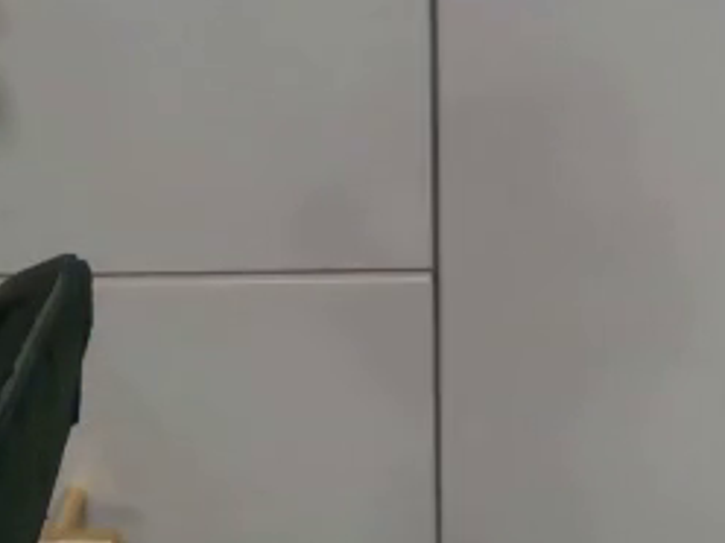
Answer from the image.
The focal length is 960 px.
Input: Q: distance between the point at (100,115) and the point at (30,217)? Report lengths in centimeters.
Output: 5.1
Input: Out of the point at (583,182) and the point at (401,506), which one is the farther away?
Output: point at (401,506)
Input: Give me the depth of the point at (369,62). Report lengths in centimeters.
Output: 30.5
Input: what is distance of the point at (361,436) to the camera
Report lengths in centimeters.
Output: 41.1
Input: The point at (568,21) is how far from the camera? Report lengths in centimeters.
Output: 29.7
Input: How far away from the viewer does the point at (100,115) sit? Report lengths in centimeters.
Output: 31.5
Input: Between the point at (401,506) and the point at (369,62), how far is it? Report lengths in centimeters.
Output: 22.3
